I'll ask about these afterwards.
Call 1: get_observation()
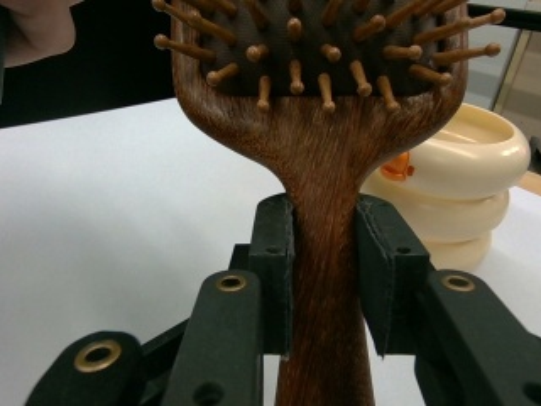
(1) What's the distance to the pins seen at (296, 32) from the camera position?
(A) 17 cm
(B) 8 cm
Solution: B
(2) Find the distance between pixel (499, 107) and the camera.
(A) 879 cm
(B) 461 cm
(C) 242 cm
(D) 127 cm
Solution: D
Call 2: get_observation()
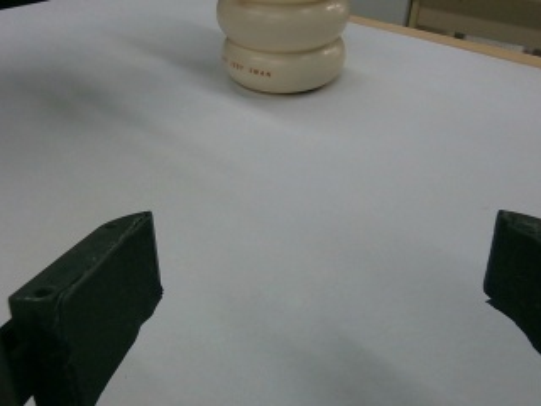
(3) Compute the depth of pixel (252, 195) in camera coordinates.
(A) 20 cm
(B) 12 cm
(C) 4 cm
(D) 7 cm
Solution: A
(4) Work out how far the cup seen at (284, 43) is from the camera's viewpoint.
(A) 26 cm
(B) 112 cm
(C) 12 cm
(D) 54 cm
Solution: A
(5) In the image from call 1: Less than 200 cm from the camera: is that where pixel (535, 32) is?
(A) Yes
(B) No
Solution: A
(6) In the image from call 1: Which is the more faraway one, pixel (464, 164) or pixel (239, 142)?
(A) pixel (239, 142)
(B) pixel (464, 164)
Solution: B
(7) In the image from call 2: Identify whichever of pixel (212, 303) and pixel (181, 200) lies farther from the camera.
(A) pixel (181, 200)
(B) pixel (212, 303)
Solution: A
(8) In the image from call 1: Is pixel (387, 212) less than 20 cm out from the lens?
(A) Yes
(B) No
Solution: A
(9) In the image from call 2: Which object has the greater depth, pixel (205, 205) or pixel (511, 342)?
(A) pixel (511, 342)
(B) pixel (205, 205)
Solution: B
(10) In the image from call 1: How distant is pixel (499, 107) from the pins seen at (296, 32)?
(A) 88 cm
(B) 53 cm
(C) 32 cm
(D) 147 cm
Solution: D
